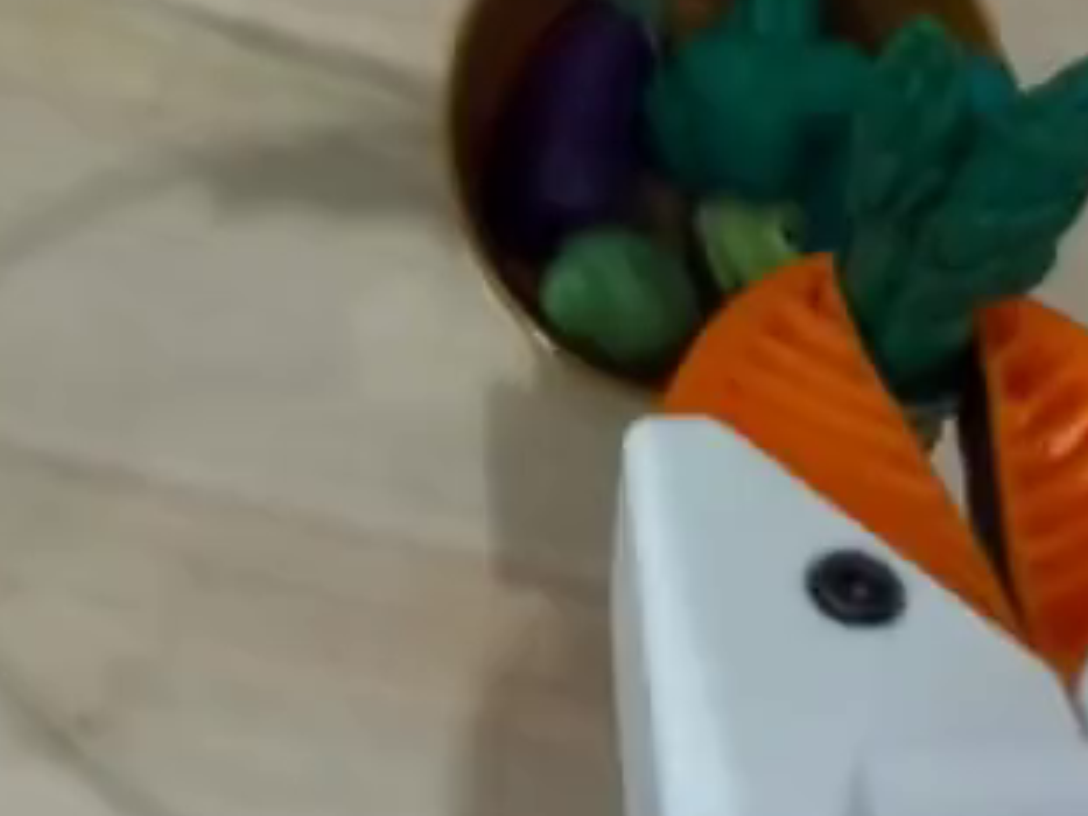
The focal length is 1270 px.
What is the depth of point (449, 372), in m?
0.398
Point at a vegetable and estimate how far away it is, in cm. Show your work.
Position in the image: (620, 309)
Opposite edges: (594, 348), (651, 243)
Apparent span = √((651 - 594)² + (348 - 243)²) = 119 px
Real span ≈ 3.1 cm
Distance = focal length × real span / apparent span = 1270 × 3.1 / 119 = 33.1 cm
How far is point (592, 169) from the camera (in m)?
0.367
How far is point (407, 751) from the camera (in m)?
0.385
